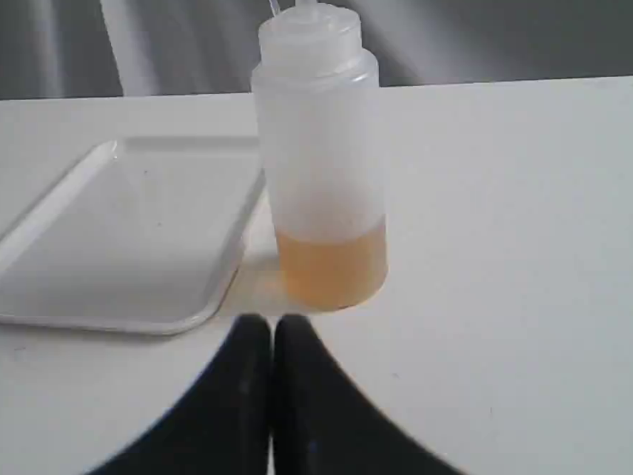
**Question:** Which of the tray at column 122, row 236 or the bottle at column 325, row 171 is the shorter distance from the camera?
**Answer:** bottle

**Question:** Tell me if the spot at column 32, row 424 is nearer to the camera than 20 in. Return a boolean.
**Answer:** True

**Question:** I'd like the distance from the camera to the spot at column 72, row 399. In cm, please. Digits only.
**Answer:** 35.2

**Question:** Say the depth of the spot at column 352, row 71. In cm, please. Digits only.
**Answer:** 32.4

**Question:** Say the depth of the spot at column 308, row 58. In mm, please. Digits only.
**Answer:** 318

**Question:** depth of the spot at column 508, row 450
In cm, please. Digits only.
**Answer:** 31.7

